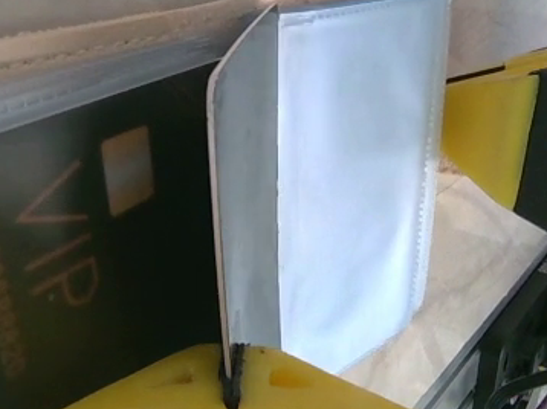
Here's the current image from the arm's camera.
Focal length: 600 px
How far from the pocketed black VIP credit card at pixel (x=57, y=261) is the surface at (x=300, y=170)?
About 5.9 centimeters apart.
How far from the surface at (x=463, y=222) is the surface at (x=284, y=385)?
About 17.6 centimeters apart.
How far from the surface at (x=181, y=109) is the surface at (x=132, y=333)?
About 3.9 centimeters apart.
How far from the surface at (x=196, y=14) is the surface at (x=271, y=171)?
About 3.6 centimeters apart.
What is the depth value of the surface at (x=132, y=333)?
Approximately 10.4 centimeters.
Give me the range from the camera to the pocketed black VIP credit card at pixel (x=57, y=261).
Roughly 8.7 centimeters.
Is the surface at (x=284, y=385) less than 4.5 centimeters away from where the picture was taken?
No.
